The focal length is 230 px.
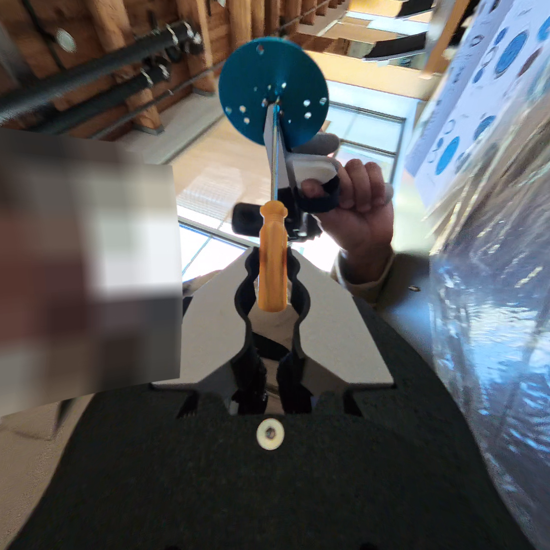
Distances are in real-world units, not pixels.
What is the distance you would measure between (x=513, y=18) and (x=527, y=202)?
23.4 centimetres

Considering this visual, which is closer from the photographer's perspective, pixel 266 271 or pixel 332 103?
pixel 266 271

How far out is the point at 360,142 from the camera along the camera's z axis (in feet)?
12.953

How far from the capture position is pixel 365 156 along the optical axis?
3928 mm

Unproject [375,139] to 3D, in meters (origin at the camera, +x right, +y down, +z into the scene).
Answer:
(1.738, -2.350, 4.006)

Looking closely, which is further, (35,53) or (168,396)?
(35,53)

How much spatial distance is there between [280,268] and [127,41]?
3361mm

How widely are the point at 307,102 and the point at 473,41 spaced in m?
0.285

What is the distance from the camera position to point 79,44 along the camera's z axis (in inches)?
82.36

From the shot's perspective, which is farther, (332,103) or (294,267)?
(332,103)

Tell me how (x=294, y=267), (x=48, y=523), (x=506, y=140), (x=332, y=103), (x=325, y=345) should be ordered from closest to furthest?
(x=48, y=523), (x=325, y=345), (x=294, y=267), (x=506, y=140), (x=332, y=103)

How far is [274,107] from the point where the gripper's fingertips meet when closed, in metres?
0.105

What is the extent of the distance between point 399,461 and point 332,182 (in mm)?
211

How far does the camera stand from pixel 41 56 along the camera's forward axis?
186.1cm

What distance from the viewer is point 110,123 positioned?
249.5 cm

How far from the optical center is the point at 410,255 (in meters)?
0.258

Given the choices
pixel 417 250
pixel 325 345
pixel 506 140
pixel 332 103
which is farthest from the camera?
pixel 332 103

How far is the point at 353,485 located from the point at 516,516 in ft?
0.280

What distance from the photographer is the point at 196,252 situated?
2354 mm

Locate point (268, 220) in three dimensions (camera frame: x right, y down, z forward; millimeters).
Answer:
(-4, -35, 146)

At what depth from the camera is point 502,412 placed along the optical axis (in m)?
0.094

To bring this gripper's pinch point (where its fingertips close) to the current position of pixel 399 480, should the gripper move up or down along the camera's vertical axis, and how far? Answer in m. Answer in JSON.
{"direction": "down", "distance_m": 0.053}

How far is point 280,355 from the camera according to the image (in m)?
0.304

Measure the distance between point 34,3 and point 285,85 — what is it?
3090 millimetres

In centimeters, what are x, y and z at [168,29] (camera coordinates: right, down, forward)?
(-111.1, -255.6, 240.4)

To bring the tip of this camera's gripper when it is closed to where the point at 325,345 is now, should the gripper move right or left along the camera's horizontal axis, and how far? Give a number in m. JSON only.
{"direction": "right", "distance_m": 0.017}

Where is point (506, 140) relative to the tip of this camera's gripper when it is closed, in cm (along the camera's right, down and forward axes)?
(16.1, -7.8, 0.8)
